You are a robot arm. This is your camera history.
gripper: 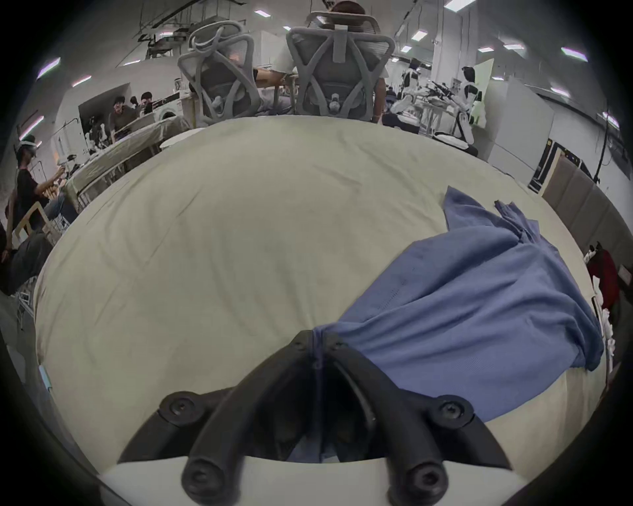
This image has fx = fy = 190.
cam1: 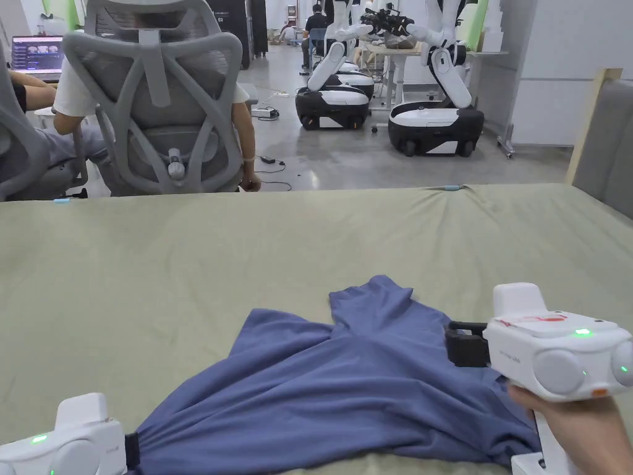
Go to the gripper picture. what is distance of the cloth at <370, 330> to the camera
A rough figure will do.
About 0.12 m

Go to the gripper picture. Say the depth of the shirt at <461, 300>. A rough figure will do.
About 0.13 m

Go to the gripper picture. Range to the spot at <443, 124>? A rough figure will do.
About 2.32 m

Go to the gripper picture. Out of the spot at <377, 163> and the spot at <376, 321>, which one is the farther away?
The spot at <377, 163>

